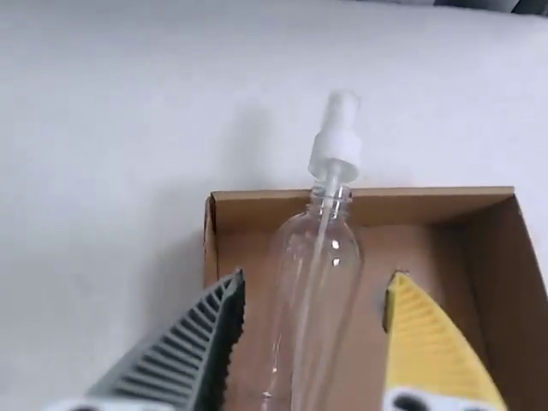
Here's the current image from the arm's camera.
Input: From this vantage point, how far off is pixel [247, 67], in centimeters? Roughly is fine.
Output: 25
